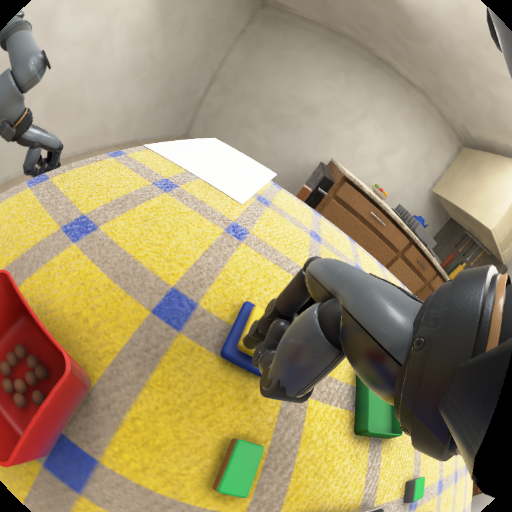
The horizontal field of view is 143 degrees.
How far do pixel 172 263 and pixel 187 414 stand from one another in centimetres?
16.6

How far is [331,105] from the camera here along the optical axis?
218.4 cm

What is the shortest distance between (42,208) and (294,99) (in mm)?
3130

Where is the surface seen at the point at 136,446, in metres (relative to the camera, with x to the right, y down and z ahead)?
(-0.090, 0.143, 0.087)

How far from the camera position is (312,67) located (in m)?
1.931

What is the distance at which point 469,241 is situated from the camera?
1.699m

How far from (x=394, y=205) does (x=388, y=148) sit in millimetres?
892

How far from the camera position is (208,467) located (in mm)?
99

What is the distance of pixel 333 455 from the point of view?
0.141 meters

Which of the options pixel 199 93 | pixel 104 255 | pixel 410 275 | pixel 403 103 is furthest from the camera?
pixel 199 93

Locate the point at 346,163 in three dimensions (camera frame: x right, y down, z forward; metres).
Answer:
(1.313, -1.342, 2.571)

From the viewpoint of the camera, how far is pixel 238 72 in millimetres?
2208

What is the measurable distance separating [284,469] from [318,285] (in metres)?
0.187

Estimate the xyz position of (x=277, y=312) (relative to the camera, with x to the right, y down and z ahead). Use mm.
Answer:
(16, 41, 146)

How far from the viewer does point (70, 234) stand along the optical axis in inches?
6.76

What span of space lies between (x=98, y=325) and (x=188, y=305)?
9.7cm

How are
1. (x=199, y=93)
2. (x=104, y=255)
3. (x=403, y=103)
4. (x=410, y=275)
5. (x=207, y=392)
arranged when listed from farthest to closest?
(x=199, y=93) > (x=403, y=103) > (x=410, y=275) > (x=104, y=255) > (x=207, y=392)

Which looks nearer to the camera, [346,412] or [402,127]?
[346,412]

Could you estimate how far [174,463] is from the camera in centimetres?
9.0

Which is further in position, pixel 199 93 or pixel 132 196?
pixel 199 93

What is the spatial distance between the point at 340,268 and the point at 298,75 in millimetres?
3259

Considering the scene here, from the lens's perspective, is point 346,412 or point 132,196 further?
point 132,196

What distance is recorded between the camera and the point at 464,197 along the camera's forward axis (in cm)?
147.2
